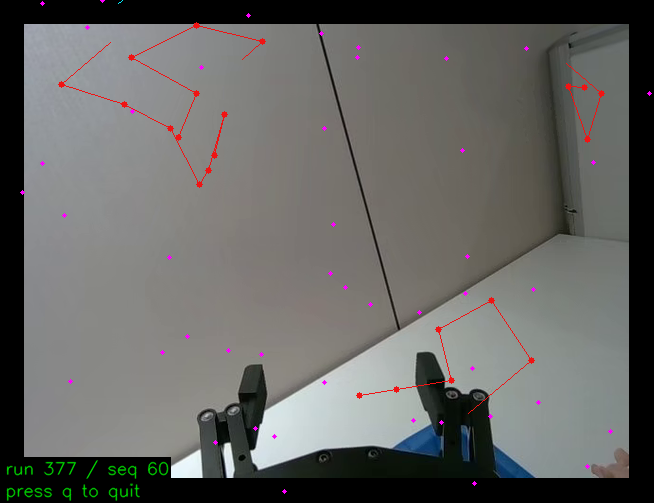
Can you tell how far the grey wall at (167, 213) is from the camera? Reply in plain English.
Seen from the camera, the grey wall at (167, 213) lies at a depth of 16.6 inches.
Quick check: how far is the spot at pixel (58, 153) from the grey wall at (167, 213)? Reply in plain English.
Between the spot at pixel (58, 153) and the grey wall at (167, 213), the distance is 4.6 inches.
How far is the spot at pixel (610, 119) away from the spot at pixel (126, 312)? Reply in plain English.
Measured in 3D, the distance from the spot at pixel (610, 119) to the spot at pixel (126, 312) is 29.7 inches.
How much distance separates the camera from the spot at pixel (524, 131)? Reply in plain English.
The spot at pixel (524, 131) is at a depth of 25.7 inches.
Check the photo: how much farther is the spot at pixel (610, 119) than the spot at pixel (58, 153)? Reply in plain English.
The spot at pixel (610, 119) sits deeper in the scene than the spot at pixel (58, 153), by 8.8 inches.
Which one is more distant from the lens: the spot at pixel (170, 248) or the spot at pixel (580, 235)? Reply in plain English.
Of the spot at pixel (170, 248) and the spot at pixel (580, 235), the more remote from the camera is the spot at pixel (580, 235).
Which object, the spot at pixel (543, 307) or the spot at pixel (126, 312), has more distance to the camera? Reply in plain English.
Ranking the spot at pixel (543, 307) and the spot at pixel (126, 312) by depth, the farther comes out as the spot at pixel (543, 307).
